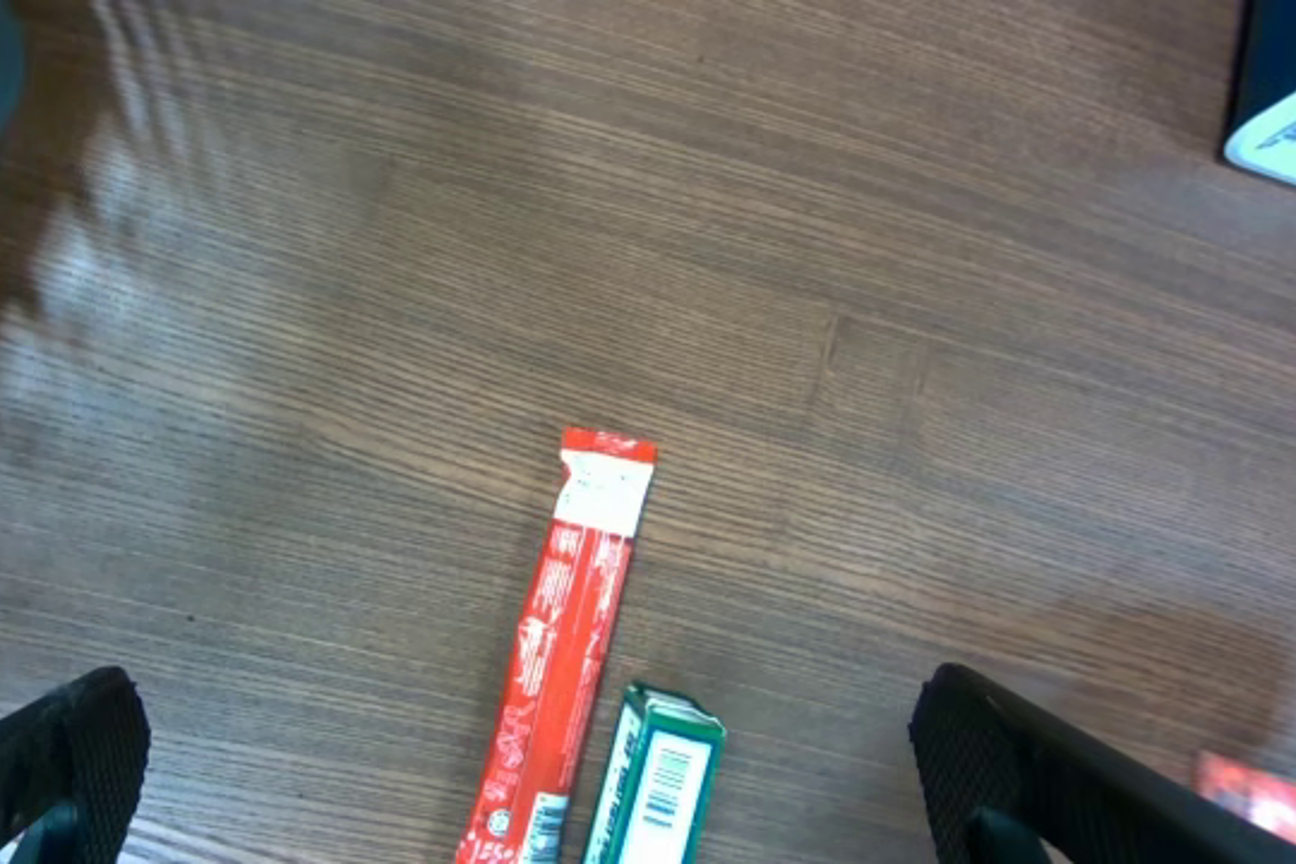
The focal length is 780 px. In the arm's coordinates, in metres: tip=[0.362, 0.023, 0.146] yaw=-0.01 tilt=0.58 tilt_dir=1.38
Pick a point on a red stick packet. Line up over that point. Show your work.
Red stick packet: pixel (610, 464)
Going straight down, the gripper lands at: (471, 590)
Offset right in the picture ≈ 0.044 m
Offset up in the picture ≈ 0.041 m
Picture right, in the arm's axes = (cos(yaw), sin(yaw)) = (cos(-0.01), sin(-0.01)) = (1.000, -0.010)
Picture up, in the arm's axes = (-sin(yaw), cos(yaw)) = (0.010, 1.000)
Move = offset right * picture right + offset up * picture up = 0.044 * (1.000, -0.010) + 0.041 * (0.010, 1.000) = (0.044, 0.041) m
Goal = tip + move = (0.362, 0.023) + (0.044, 0.041) = (0.406, 0.064) m
Length of the move = sqrt(0.044^2 + 0.041^2) = 0.060 m
Lined up to begin with (within 0.02 m)? 0.060 >= 0.02, so no
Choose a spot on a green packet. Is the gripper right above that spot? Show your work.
Green packet: pixel (668, 735)
Going straight down, the gripper lands at: (471, 590)
Offset right in the picture ≈ 0.055 m
Offset up in the picture ≈ -0.038 m
Picture right, in the arm's axes = (cos(yaw), sin(yaw)) = (cos(-0.01), sin(-0.01)) = (1.000, -0.010)
Picture up, in the arm's axes = (-sin(yaw), cos(yaw)) = (0.010, 1.000)
Move = offset right * picture right + offset up * picture up = 0.055 * (1.000, -0.010) + (-0.038) * (0.010, 1.000) = (0.055, -0.039) m
Goal = tip + move = (0.362, 0.023) + (0.055, -0.039) = (0.417, -0.016) m
Length of the move = sqrt(0.055^2 + (-0.039)^2) = 0.067 m
Lined up (within 0.02 m)? 0.067 >= 0.02, so no
